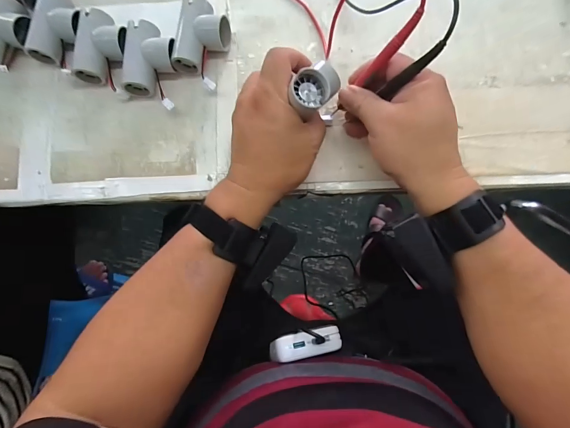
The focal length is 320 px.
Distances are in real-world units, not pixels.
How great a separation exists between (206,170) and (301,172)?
115 mm

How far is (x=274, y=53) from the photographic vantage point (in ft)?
0.92

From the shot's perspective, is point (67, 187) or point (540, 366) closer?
point (540, 366)

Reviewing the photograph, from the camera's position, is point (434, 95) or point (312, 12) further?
point (312, 12)

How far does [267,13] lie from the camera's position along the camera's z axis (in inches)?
14.91

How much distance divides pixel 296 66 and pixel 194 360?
280 millimetres

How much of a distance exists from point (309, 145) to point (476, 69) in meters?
0.22

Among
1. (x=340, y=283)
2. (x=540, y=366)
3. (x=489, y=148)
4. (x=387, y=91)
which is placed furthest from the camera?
(x=340, y=283)

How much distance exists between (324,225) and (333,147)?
74.8 cm

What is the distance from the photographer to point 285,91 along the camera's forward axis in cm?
27.7

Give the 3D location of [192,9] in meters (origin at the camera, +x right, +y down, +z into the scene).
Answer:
(-0.100, -0.223, 0.353)

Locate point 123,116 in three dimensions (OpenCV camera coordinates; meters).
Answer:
(-0.183, -0.110, 0.367)

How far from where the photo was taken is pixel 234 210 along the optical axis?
0.920 feet

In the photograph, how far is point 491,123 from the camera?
1.136 ft

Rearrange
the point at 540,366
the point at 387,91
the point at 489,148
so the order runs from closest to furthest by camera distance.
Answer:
the point at 540,366 < the point at 387,91 < the point at 489,148

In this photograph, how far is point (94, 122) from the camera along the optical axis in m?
0.37

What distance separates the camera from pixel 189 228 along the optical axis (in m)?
0.29

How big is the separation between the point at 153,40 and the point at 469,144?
14.03 inches

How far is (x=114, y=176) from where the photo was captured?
358 mm

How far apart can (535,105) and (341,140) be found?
0.692 feet

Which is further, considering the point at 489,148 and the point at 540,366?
the point at 489,148

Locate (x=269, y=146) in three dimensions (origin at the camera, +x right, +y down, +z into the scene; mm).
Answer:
(-13, -57, 275)

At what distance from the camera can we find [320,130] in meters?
0.31
